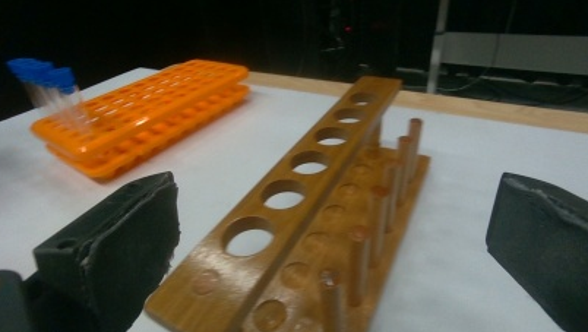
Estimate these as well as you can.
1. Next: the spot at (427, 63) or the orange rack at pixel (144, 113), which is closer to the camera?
Looks like the orange rack at pixel (144, 113).
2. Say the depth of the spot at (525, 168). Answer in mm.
Maybe 283 millimetres.
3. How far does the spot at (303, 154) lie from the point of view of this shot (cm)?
Somewhere near 18.8 centimetres.
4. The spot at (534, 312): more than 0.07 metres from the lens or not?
yes
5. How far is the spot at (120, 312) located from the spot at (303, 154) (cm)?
They're about 13.5 centimetres apart.
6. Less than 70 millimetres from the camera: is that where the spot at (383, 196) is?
no
